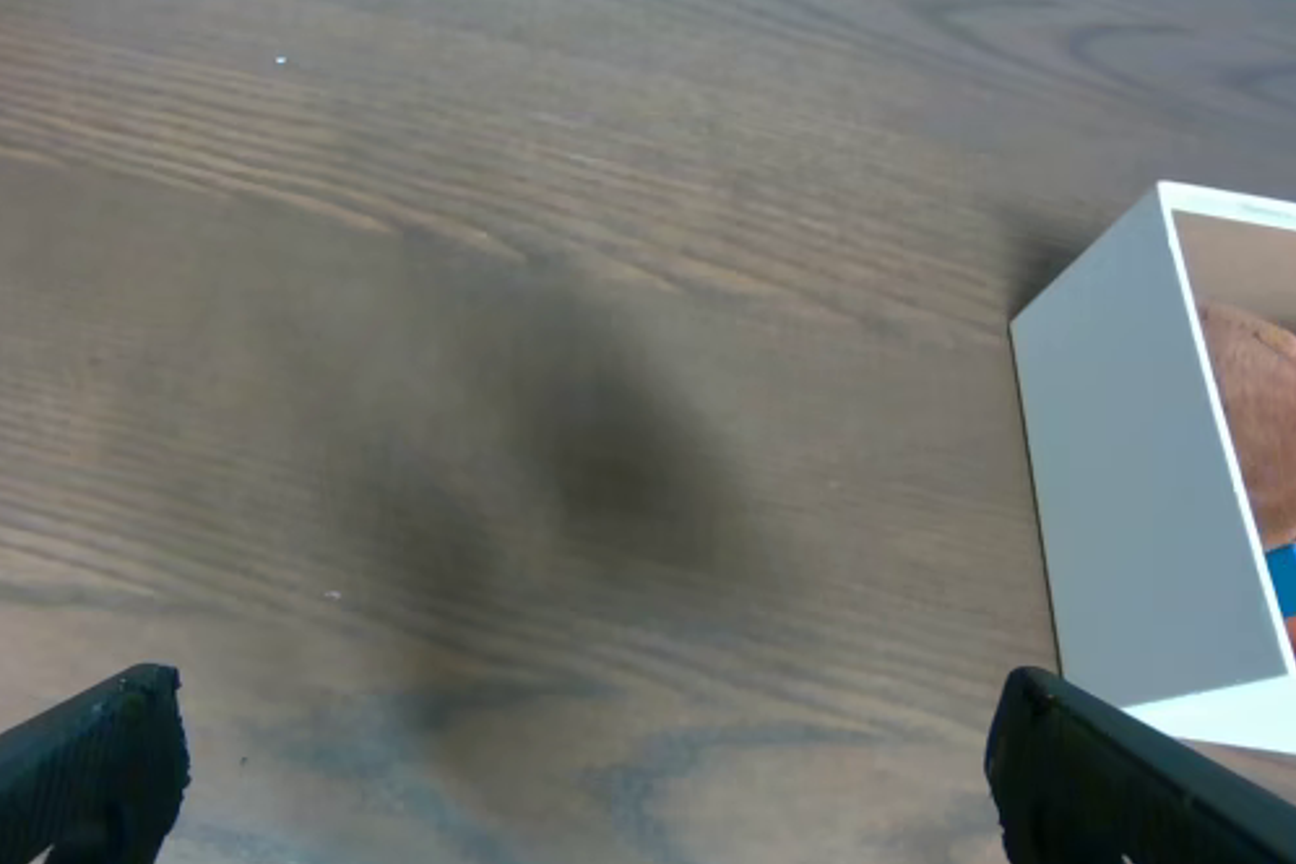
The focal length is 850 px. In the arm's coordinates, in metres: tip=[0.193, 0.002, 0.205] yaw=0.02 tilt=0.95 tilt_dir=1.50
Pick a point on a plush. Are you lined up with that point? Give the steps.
Plush: pixel (1289, 430)
Spot straight below the gripper: (489, 812)
Offset right in the image ≈ 0.274 m
Offset up in the image ≈ 0.123 m
Image right, in the arm's axes = (cos(yaw), sin(yaw)) = (cos(0.02), sin(0.02)) = (1.000, 0.020)
Image up, in the arm's axes = (-sin(yaw), cos(yaw)) = (-0.020, 1.000)
Move = offset right · image right + offset up · image up = 0.274 · (1.000, 0.020) + 0.123 · (-0.020, 1.000) = (0.272, 0.128) m
New position = tip + move = (0.193, 0.002) + (0.272, 0.128) = (0.465, 0.130) m
Distance to move = √(0.272² + 0.128²) = 0.301 m
Lined up (within 0.02 m)? 0.301 ≥ 0.02, so no
